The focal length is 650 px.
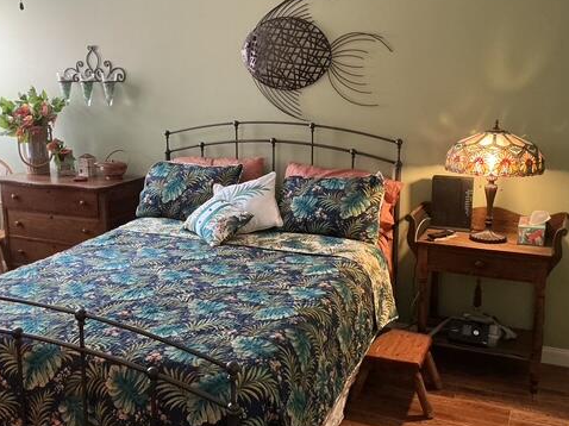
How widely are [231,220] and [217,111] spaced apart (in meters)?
1.04

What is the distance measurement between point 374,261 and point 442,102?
996mm

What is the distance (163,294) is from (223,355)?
1.95 ft

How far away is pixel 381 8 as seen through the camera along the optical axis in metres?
3.60

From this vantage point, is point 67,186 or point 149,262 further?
point 67,186

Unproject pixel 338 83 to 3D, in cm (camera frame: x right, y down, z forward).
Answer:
(31, -74, 379)

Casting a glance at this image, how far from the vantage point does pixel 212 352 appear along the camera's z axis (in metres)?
2.07

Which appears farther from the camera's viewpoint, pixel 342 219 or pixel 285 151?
pixel 285 151

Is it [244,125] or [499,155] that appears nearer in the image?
[499,155]

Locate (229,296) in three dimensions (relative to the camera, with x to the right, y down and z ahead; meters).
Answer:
(-0.22, 0.33, 2.56)

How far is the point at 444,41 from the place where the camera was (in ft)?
11.6

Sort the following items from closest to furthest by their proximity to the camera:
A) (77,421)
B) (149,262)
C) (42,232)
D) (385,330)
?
(77,421) → (149,262) → (385,330) → (42,232)

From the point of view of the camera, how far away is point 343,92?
379 cm

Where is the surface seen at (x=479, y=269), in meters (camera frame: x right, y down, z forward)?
(0.96, 0.28, 3.29)

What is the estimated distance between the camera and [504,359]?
3659 mm

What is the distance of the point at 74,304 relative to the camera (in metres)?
2.45

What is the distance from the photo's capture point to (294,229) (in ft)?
11.4

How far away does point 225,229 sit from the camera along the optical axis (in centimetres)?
332

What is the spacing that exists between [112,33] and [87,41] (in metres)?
0.21

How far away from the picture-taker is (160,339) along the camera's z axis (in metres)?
1.91

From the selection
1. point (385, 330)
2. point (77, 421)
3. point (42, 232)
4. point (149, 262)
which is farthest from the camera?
point (42, 232)

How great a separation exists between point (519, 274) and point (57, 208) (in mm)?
2758

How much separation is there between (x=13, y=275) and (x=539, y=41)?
2.77 meters
